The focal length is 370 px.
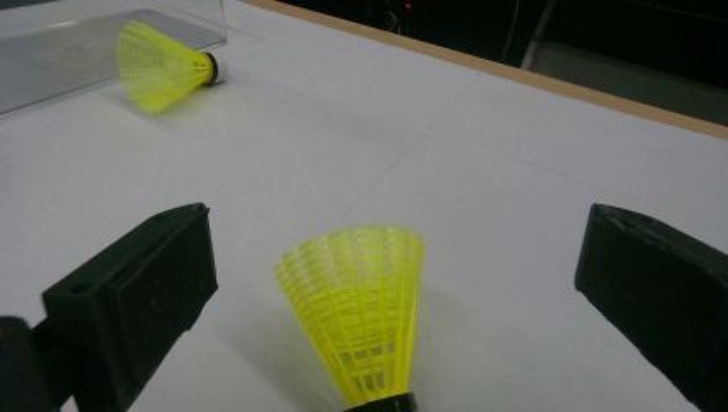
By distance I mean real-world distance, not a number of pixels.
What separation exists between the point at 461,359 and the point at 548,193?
5.86 inches

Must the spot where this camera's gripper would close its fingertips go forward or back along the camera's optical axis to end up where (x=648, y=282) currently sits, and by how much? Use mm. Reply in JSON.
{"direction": "back", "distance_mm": 38}

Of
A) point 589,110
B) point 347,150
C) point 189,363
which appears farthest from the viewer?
point 589,110

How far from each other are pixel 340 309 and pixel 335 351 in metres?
0.014

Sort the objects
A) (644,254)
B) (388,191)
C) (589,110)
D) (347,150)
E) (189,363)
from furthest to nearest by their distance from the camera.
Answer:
(589,110) > (347,150) > (388,191) > (189,363) > (644,254)

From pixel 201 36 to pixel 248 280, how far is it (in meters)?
0.338

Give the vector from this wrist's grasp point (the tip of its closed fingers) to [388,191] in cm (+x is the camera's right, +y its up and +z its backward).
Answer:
(0.8, 1.6, -13.2)

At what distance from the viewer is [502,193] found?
0.254 metres

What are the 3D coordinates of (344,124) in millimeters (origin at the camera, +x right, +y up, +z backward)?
(-15, 66, -302)

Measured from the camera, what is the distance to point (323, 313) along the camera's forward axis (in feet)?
0.436

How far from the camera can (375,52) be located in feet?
1.389

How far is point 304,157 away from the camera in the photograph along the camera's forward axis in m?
0.265

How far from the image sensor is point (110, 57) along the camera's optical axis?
357 mm

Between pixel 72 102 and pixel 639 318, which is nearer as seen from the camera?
pixel 639 318

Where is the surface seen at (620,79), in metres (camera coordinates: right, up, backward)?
(0.930, 0.455, -1.338)

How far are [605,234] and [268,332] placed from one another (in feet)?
0.449

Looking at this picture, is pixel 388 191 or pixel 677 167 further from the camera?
pixel 677 167

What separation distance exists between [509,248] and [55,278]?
235mm

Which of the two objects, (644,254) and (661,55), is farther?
(661,55)

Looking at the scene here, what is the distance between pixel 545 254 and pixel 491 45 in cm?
154.9

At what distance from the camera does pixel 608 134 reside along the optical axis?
1.080ft

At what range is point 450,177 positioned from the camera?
262 millimetres

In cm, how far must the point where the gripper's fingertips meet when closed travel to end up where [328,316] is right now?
4.4

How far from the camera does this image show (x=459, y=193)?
0.250m

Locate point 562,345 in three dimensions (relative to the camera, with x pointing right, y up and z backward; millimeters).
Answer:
(93, -66, -173)

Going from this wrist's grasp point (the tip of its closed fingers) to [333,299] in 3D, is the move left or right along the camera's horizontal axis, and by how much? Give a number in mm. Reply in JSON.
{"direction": "left", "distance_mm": 19}

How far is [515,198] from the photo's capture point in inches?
9.89
